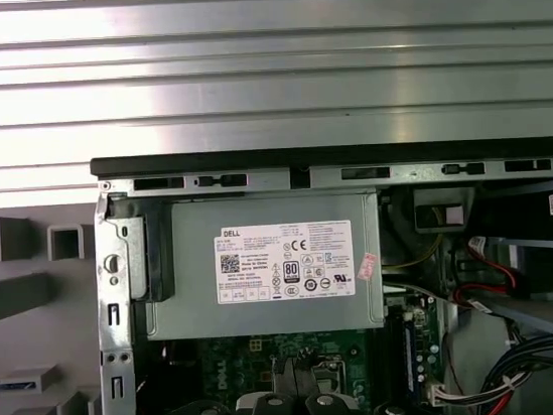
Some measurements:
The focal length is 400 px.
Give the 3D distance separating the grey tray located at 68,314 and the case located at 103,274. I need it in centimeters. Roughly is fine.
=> 20 centimeters
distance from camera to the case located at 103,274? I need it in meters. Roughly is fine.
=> 0.21 meters
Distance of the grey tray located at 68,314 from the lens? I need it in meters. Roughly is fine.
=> 0.36 meters
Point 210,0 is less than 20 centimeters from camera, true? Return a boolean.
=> false
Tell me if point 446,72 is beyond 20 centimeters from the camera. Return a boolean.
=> true
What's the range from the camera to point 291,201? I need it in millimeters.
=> 225 millimeters
